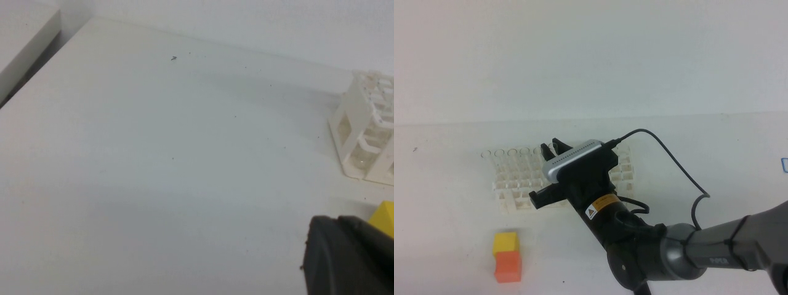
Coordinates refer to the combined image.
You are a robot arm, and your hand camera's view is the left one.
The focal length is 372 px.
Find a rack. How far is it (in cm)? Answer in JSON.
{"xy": [365, 140], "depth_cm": 39.7}
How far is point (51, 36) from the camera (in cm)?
60.8
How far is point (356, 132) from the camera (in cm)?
40.0
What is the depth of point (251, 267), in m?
0.292
